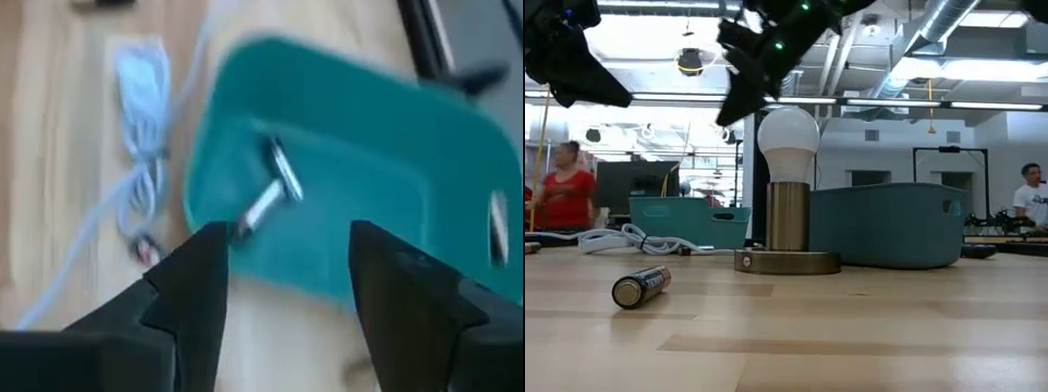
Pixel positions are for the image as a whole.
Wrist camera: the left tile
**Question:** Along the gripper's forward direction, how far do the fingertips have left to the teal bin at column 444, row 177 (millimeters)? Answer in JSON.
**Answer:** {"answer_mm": 215}

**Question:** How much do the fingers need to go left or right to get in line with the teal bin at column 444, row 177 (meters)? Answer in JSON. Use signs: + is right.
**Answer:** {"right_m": 0.140}

